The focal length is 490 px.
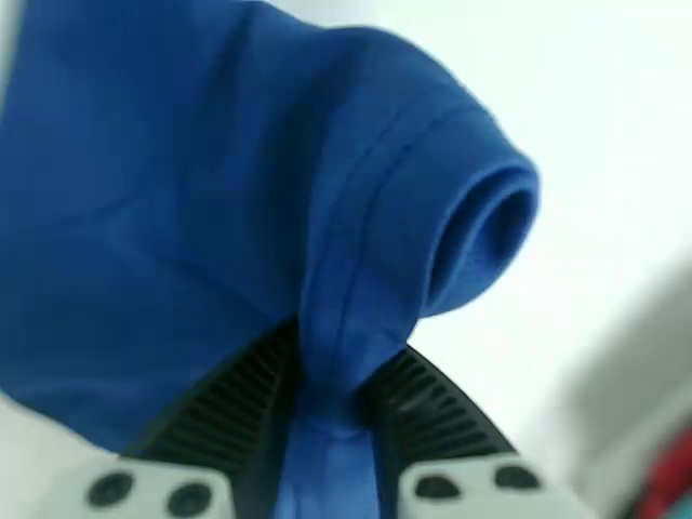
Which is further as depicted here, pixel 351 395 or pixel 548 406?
pixel 548 406

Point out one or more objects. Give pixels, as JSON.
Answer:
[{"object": "blue shirt", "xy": [216, 194]}]

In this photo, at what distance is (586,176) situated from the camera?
6.98 inches

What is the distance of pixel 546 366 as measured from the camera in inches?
7.83

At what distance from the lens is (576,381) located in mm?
201

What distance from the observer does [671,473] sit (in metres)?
0.174

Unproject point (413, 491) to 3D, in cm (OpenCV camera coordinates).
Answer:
(0.9, 3.5, 7.4)

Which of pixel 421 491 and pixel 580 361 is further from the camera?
pixel 580 361

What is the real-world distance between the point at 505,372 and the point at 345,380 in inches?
4.39

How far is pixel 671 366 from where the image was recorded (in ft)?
0.653

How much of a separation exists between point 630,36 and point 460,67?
5.7 centimetres

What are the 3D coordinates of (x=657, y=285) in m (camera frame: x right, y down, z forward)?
(0.117, 0.010, 0.189)

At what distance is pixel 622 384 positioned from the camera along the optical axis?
20.1 cm

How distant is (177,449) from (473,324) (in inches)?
5.27

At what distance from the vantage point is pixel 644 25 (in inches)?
6.37

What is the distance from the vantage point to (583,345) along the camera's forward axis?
19.6cm

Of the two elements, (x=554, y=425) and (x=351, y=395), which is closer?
(x=351, y=395)

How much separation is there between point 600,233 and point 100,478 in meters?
0.175
